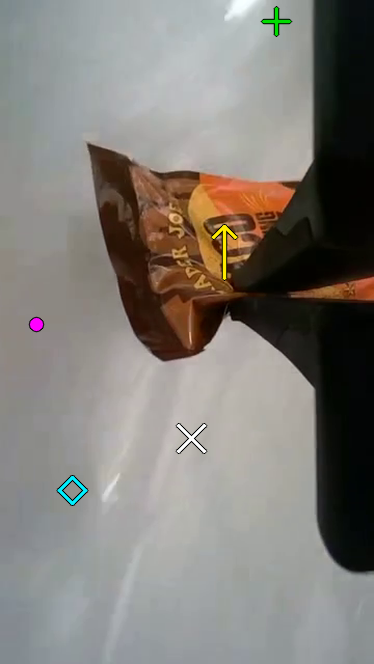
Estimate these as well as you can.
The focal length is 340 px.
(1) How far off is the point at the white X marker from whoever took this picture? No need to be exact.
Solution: 20 cm.
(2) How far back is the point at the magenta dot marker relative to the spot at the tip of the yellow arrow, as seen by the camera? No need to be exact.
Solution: 6 cm.
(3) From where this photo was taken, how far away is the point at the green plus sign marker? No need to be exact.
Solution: 18 cm.
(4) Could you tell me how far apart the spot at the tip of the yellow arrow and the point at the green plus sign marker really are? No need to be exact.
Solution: 15 cm.
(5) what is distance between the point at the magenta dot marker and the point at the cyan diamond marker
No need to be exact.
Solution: 10 cm.
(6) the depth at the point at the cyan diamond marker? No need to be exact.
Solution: 19 cm.
